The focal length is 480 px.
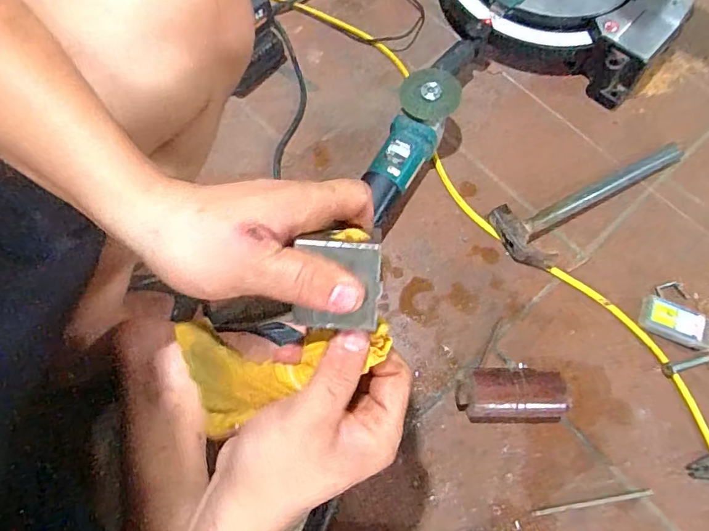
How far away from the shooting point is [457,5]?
0.82 m

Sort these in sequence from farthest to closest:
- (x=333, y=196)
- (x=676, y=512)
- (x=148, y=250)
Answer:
(x=676, y=512) > (x=333, y=196) > (x=148, y=250)

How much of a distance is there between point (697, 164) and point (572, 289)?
32.3cm

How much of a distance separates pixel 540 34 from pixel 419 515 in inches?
29.13

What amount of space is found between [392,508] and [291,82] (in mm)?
657

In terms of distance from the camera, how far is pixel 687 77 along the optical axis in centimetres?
82.3

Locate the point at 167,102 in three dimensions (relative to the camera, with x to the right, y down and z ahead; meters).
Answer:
(-0.128, -0.112, 0.330)

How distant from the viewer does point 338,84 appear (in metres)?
0.81

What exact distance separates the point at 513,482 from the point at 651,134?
0.61 metres

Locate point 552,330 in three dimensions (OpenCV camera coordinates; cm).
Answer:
(27.0, 8.9, 65.6)

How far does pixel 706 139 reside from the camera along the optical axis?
2.577 ft

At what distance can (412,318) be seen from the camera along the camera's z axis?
658 mm

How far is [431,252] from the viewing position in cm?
69.9

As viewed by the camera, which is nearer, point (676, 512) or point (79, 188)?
point (79, 188)

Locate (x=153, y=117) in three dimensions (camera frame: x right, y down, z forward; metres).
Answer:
(-0.138, -0.102, 0.331)

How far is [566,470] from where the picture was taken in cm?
59.1

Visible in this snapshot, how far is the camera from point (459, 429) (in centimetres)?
60.6

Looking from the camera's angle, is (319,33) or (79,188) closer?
(79,188)

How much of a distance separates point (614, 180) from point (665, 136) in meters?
0.18

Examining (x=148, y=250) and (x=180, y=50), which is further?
(x=180, y=50)

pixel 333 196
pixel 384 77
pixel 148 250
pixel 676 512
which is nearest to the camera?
pixel 148 250

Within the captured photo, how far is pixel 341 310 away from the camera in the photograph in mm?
259

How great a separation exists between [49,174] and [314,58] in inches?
25.46
